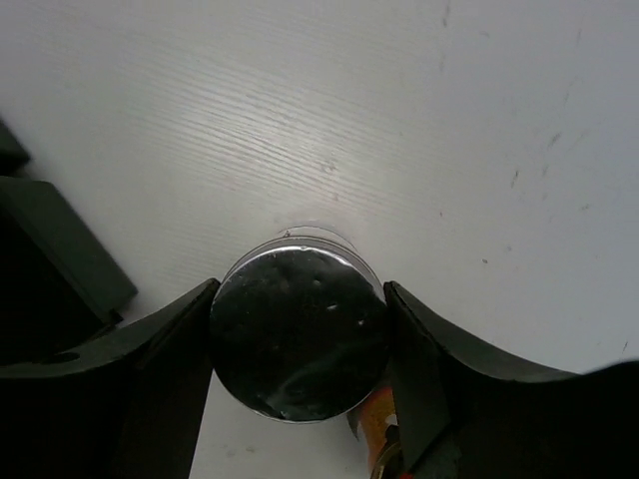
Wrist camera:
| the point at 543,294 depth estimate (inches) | 12.2 |
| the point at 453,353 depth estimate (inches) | 3.1 |
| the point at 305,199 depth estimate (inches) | 11.4 |
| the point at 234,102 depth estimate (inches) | 11.1 |
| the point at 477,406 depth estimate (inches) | 2.4 |
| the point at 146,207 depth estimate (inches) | 11.1 |
